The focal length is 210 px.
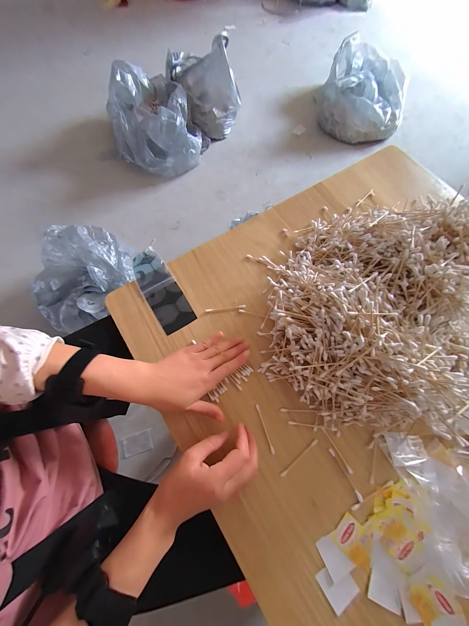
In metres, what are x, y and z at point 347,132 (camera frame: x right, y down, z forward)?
(0.659, -1.052, 1.226)

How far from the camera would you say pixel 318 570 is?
0.269 metres

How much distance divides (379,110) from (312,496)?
5.748 feet

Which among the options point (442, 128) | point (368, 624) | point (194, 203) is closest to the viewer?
point (368, 624)

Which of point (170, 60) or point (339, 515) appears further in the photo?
point (170, 60)

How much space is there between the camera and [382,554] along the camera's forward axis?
271 mm

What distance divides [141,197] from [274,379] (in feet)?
3.987

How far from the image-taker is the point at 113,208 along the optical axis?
1110mm

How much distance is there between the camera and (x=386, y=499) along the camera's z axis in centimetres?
29.0

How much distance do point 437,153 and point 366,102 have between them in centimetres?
53.5

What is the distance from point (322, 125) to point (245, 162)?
0.513 meters

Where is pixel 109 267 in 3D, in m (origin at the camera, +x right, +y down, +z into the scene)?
(-0.440, -0.158, 0.736)

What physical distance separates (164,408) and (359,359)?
26.9 cm

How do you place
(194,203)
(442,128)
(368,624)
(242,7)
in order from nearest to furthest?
(368,624) → (194,203) → (442,128) → (242,7)

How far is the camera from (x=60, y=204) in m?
1.155

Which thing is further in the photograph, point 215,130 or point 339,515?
point 215,130

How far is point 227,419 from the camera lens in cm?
32.2

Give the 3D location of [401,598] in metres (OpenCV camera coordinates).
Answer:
(0.206, 0.352, 0.259)

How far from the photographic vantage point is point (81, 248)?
70.9cm

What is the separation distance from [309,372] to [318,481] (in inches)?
6.14

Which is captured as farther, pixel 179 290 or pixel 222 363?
pixel 179 290

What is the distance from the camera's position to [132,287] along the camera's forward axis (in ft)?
1.272

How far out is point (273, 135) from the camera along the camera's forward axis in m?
1.282
